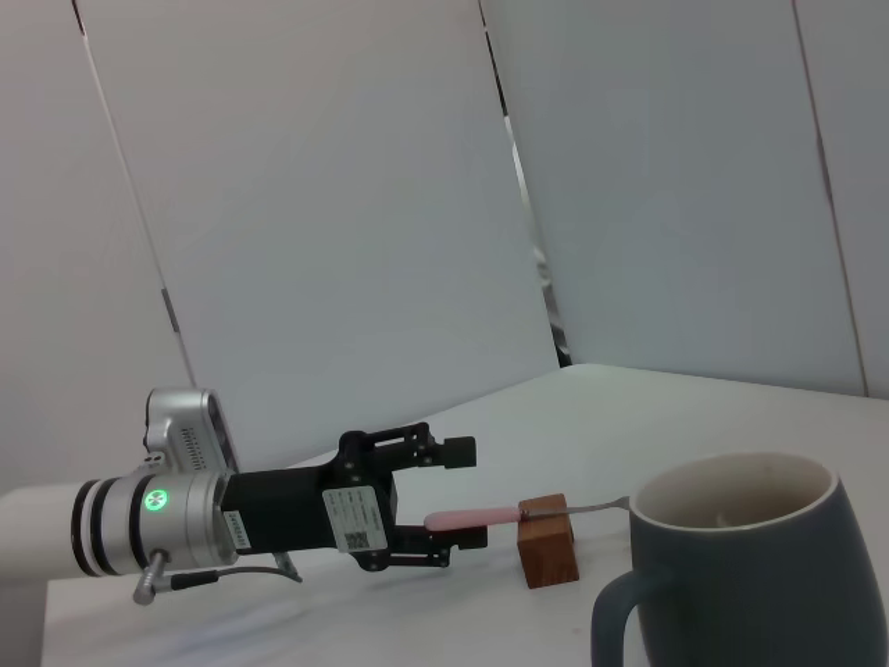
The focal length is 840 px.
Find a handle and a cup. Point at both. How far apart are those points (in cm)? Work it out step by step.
Handle: at (439, 521), depth ~ 51.3 cm
Cup: at (752, 575), depth ~ 30.7 cm
Gap in the image plane ~ 12.0 cm
Depth gap = 51.3 - 30.7 = 20.6 cm
Distance = sqrt(gap in the image plane**2 + depth gap**2) = sqrt(12.0**2 + 20.6**2) = 23.8 cm
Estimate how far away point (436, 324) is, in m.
0.959
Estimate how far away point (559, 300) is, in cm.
101.2
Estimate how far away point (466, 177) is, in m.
0.964
